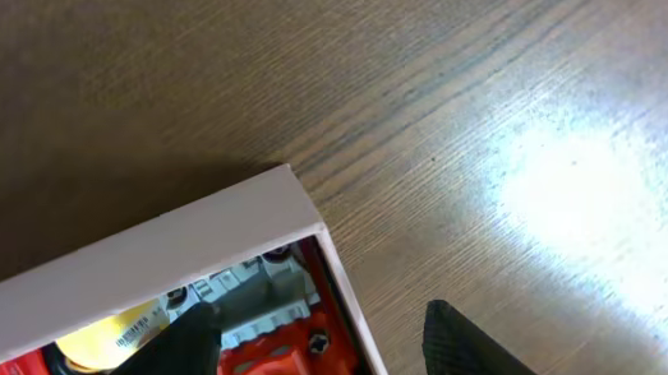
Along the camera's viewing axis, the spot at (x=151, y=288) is ten centimetres out.
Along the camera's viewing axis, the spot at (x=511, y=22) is twenty-two centimetres out.
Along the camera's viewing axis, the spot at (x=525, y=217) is twenty-four centimetres out.
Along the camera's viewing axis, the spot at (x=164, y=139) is nineteen centimetres out.
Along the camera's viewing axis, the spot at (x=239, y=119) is twenty centimetres out.
